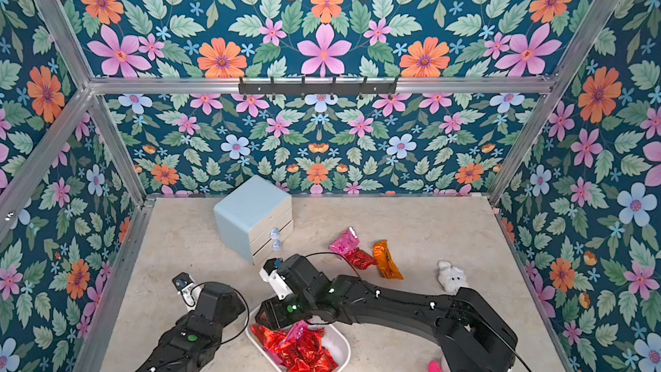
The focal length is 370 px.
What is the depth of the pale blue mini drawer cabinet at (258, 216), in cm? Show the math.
Real size ~ 20.2 cm
Endpoints: (232, 242), (284, 190)
Size in the image = sqrt((284 - 232)**2 + (242 - 190)**2) = 74 px
Distance = focal length * real size / size in the image = 370 * 20.2 / 74 = 101.0 cm
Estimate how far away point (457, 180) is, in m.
1.23
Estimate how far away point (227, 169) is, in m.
1.19
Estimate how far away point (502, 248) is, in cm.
110.0
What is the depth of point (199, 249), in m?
1.10
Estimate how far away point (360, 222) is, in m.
1.16
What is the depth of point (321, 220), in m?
1.16
